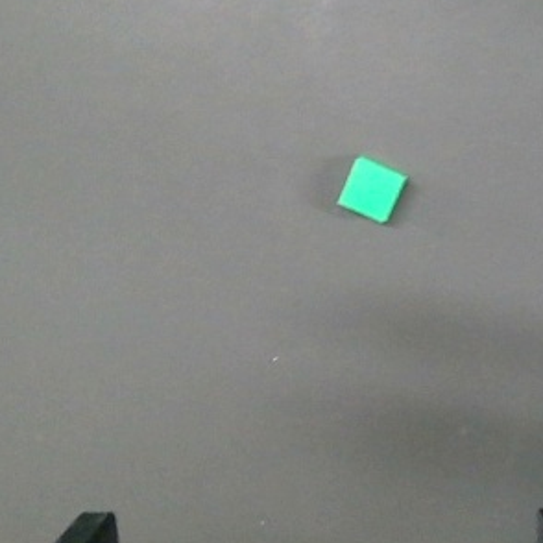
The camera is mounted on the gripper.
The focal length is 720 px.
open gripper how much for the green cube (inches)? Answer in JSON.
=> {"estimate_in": 1.5}
